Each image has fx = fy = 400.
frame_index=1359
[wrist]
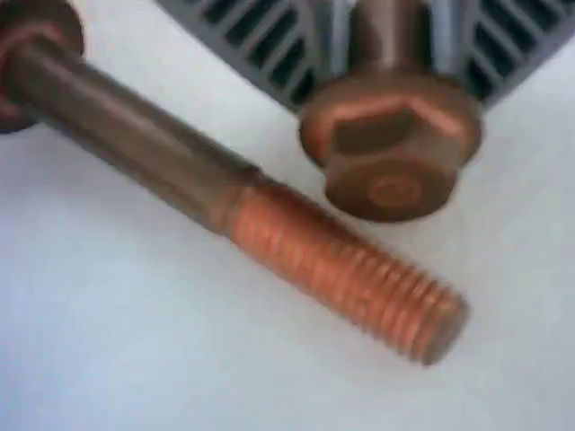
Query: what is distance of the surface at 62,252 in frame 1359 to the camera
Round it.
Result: 0.13 m
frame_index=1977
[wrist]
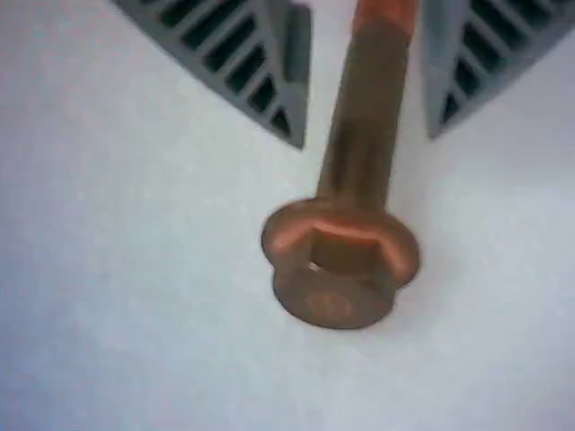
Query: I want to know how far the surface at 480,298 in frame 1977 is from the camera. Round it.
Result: 0.17 m
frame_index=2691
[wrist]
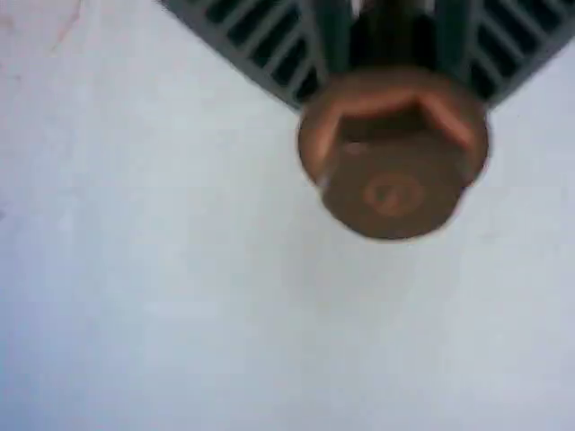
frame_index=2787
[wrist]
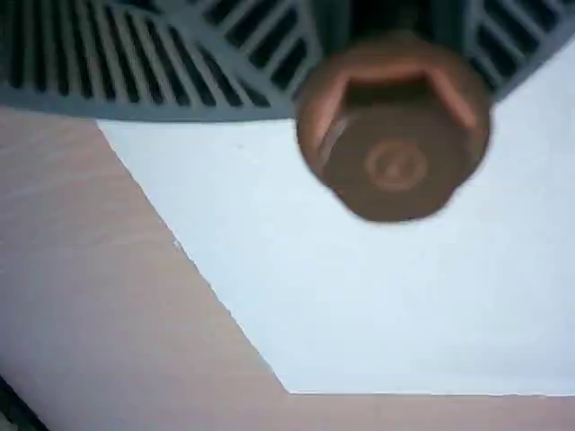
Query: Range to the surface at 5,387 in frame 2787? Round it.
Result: 0.17 m
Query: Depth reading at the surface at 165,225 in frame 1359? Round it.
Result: 0.13 m
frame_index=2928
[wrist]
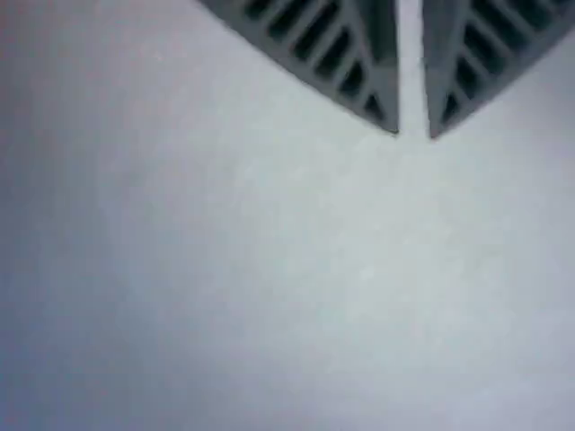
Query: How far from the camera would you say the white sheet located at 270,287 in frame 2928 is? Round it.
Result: 0.19 m
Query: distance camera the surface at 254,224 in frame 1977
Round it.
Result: 0.16 m
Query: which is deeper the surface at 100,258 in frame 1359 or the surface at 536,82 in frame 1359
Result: The surface at 100,258 in frame 1359
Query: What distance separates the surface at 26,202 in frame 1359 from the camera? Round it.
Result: 0.13 m
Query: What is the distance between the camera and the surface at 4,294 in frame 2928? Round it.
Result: 0.19 m
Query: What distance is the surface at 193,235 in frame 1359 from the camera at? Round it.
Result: 0.13 m
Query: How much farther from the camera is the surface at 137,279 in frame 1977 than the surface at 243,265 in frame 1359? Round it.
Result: 0.03 m
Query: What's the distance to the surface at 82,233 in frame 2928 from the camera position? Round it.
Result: 0.20 m
